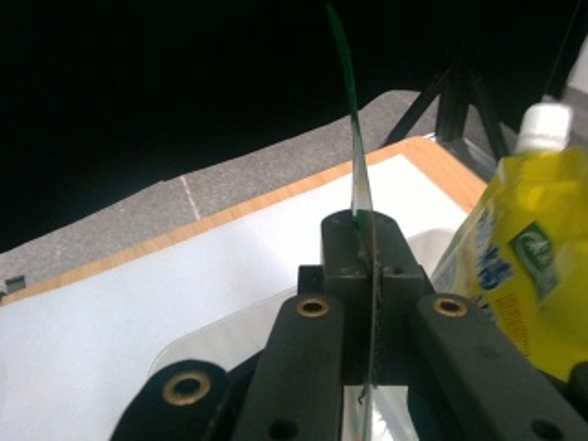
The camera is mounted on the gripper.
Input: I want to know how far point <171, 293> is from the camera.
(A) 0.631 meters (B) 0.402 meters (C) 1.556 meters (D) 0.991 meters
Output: (B)
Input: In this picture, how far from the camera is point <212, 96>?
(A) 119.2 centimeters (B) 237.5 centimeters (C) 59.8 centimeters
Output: (A)
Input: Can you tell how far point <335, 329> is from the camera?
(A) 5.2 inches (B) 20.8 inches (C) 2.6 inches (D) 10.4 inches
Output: (C)
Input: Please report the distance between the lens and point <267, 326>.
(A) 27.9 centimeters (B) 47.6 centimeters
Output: (A)
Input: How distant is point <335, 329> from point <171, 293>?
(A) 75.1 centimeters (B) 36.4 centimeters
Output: (B)
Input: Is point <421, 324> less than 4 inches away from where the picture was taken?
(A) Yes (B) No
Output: (A)
